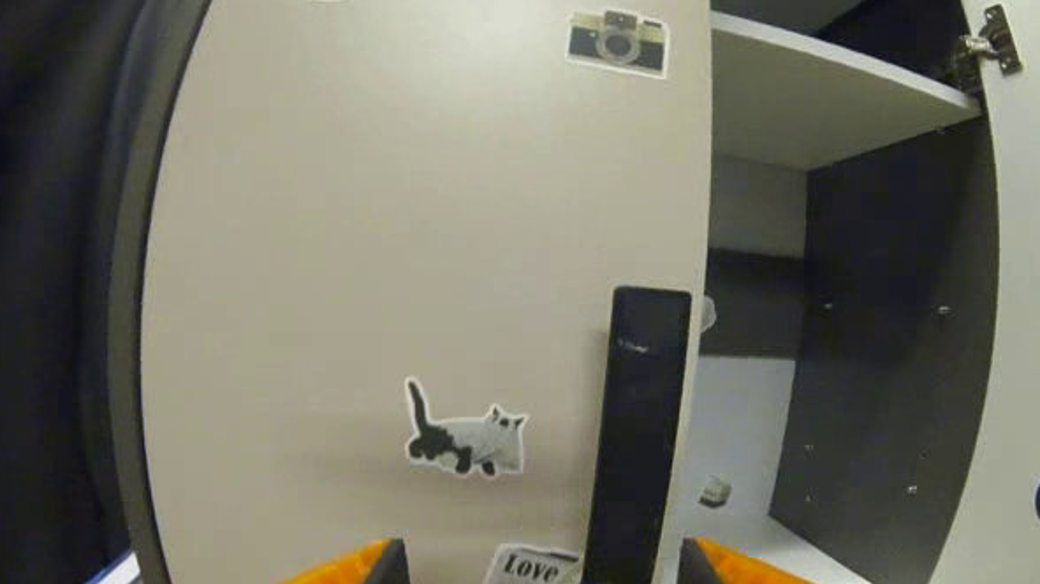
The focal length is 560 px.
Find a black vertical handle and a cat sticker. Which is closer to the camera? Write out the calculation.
Black vertical handle: pixel (648, 340), depth ≈ 19.6 cm
Cat sticker: pixel (468, 445), depth ≈ 22.5 cm
Compare the depths: 19.6 < 22.5
Answer: black vertical handle
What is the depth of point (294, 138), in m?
0.210
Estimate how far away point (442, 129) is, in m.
0.220
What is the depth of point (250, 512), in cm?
21.0
